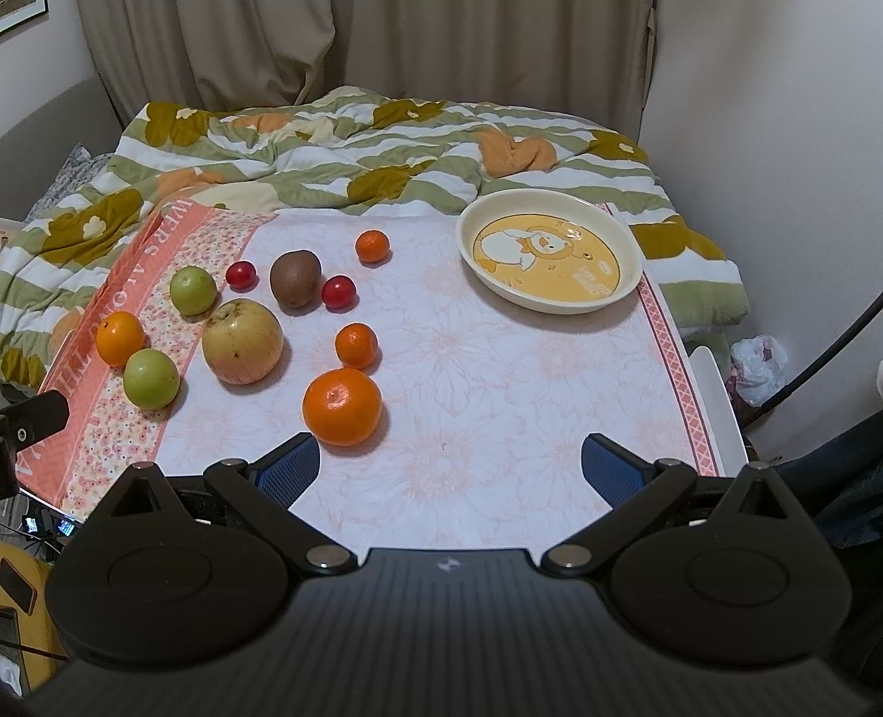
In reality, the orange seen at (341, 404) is 0.06 metres wide.
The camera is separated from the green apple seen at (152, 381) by 0.28 metres.
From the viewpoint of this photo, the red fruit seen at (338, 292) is 0.38 metres away.
